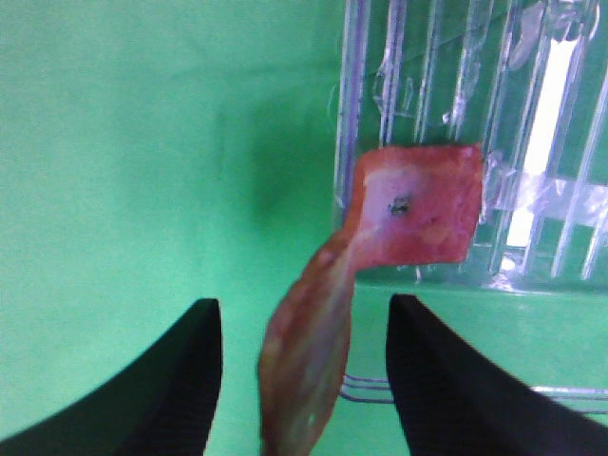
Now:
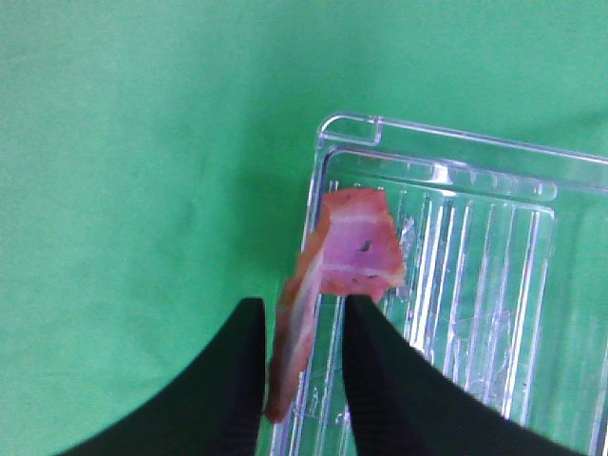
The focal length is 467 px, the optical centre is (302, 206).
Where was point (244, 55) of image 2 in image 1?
out of view
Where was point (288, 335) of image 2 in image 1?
moved
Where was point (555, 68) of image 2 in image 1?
out of view
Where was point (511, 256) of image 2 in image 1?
out of view
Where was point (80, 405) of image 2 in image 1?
[105, 110]
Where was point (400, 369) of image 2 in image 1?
on the gripper
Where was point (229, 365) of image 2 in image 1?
on the gripper
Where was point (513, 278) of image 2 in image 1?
out of view
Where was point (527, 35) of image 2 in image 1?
out of view
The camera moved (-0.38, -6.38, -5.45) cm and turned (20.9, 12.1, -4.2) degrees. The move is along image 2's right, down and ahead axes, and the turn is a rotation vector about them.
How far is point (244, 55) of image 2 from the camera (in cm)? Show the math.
Same point in image 1: out of view, so can't triangulate
Depth by eye ≈ 19.9 cm
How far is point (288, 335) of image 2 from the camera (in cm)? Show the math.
Same point in image 1: it moved, so can't triangulate
Depth by eye ≈ 11.3 cm
